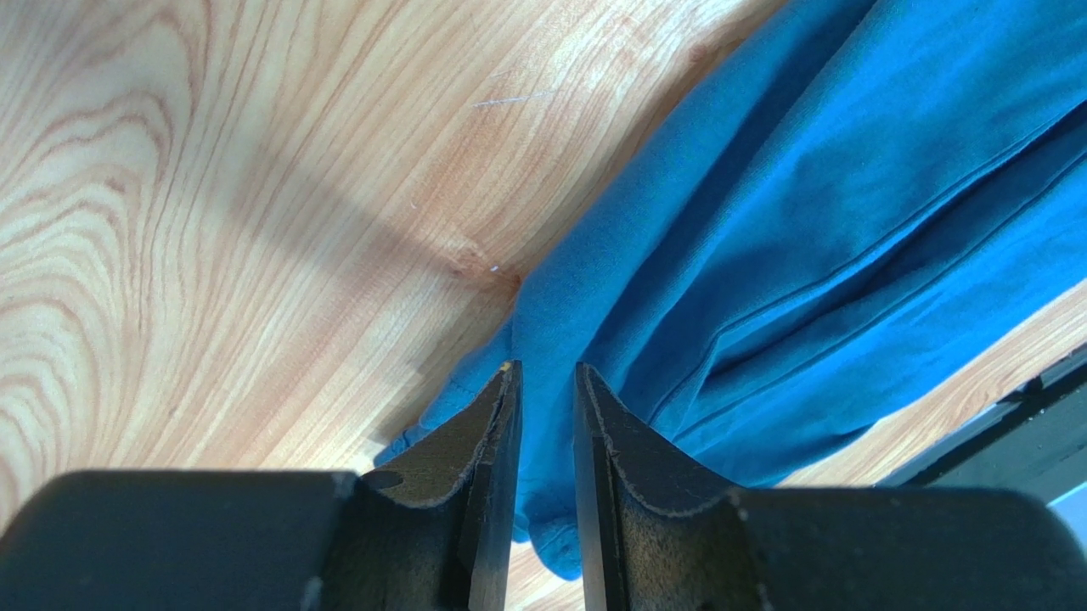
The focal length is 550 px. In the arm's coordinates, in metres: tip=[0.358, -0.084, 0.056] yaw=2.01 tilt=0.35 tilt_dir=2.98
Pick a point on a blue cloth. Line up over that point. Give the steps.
Blue cloth: pixel (836, 227)
Where the gripper would land: (531, 323)
Offset right in the picture: about 0.102 m
Offset up in the picture: about 0.023 m
Picture right, in the arm's axes = (cos(yaw), sin(yaw)) = (cos(2.01), sin(2.01)) = (-0.425, 0.905)
Picture up, in the arm's axes = (-sin(yaw), cos(yaw)) = (-0.905, -0.425)
Move = offset right * picture right + offset up * picture up = 0.102 * (-0.425, 0.905) + 0.023 * (-0.905, -0.425) = (-0.064, 0.083) m
New position = tip + move = (0.358, -0.084) + (-0.064, 0.083) = (0.294, -0.001) m
Length of the move = sqrt((-0.064)^2 + 0.083^2) = 0.105 m
Already lined up (within 0.02 m)? 0.105 >= 0.02, so no
